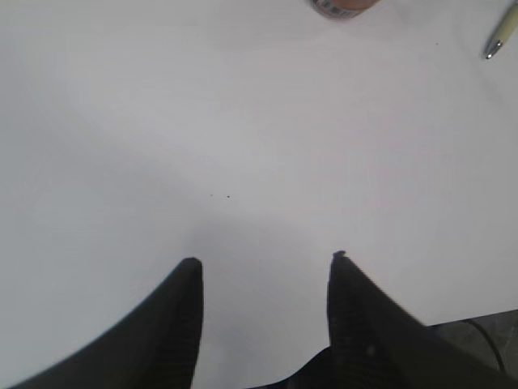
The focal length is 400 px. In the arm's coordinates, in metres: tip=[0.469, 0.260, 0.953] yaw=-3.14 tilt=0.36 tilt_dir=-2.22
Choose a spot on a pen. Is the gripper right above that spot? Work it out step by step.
Pen: at (510, 22)
Where the gripper would land: (209, 204)
Error right in the picture ≈ 0.251 m
Error up in the picture ≈ 0.149 m
Picture right, in the arm's axes = (cos(yaw), sin(yaw)) = (cos(-3.14), sin(-3.14)) = (-1.000, -0.002)
Picture up, in the arm's axes = (-sin(yaw), cos(yaw)) = (0.002, -1.000)
Move = error right × picture right + error up × picture up = 0.251 × (-1.000, -0.002) + 0.149 × (0.002, -1.000) = (-0.251, -0.150) m
Target = tip + move = (0.469, 0.260) + (-0.251, -0.150) = (0.218, 0.110) m
Length of the move = √((-0.251)² + (-0.150)²) = 0.292 m
Lined up (within 0.02 m)? 0.292 ≥ 0.02, so no
